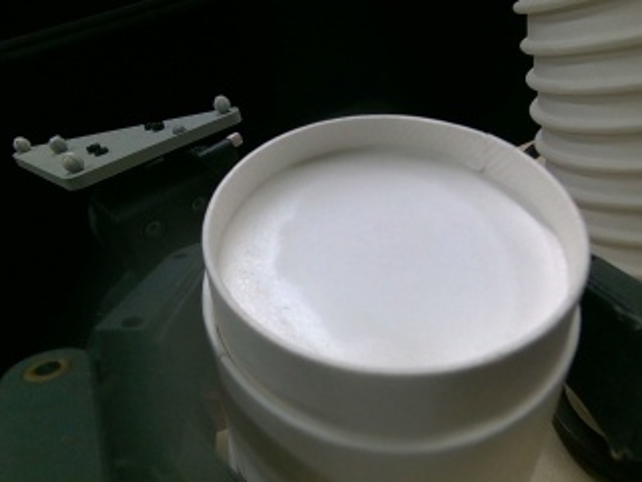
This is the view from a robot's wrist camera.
- Could you estimate how far the cup at <396, 302> is from the camera, in millimeters? Just the number.
= 70
- How far does the camera sit from the spot at <504, 246>, in millimeters? Just the number.
= 76
- distance from camera to the spot at <594, 131>, in millimeters? Just the number.
= 128
- Which is the more faraway one, the spot at <87, 23> or the spot at <508, 286>?
= spot at <87, 23>
